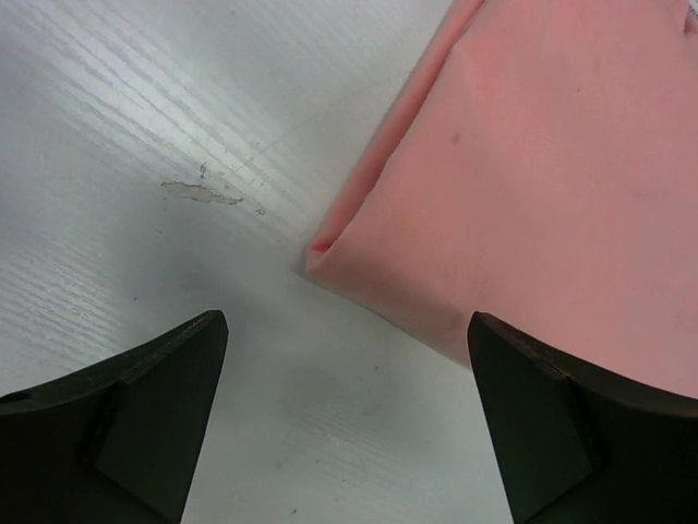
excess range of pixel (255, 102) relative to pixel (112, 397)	8.0 cm
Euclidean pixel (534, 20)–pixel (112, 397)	18.9 cm
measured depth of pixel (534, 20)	16.7 cm
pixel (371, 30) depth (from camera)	17.1 cm
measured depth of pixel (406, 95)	17.6 cm
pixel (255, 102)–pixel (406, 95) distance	6.1 cm
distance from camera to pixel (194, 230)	16.0 cm
